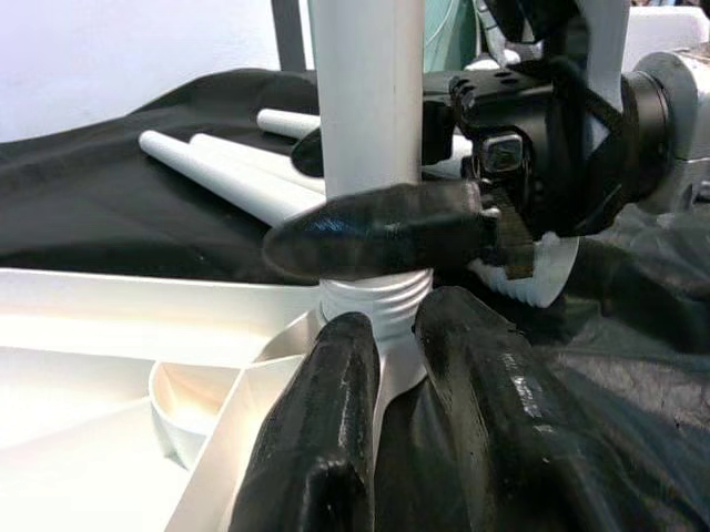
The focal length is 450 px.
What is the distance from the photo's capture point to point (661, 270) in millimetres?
210

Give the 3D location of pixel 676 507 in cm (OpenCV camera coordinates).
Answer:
(8.9, 6.8, 12.7)

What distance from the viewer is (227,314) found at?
0.653ft

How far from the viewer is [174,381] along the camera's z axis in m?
0.16

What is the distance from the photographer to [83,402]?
16.4 cm

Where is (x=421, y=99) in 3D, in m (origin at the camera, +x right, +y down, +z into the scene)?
(0.017, -0.047, 0.127)

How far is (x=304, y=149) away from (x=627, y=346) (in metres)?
0.16

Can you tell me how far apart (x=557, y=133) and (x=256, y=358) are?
4.87 inches

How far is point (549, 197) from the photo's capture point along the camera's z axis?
153 millimetres

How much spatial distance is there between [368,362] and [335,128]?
0.07 metres

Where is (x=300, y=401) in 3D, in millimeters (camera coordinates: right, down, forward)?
(-9, 20, 67)

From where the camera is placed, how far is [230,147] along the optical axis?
340 millimetres

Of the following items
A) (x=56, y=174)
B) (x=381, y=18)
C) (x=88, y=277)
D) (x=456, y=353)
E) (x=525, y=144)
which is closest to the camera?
(x=456, y=353)

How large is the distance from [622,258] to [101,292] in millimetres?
252

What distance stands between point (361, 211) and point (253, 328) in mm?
99

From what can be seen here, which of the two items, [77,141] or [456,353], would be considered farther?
[77,141]

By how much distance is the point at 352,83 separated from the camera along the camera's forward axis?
0.383 feet

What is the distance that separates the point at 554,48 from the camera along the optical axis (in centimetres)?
14.6

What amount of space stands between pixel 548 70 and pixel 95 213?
29.6 centimetres

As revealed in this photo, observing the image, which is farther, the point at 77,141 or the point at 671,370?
the point at 77,141

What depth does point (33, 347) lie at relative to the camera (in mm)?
174

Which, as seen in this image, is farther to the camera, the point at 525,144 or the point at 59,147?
the point at 59,147

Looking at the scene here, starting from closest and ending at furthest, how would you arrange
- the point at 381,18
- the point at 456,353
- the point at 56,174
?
the point at 456,353, the point at 381,18, the point at 56,174
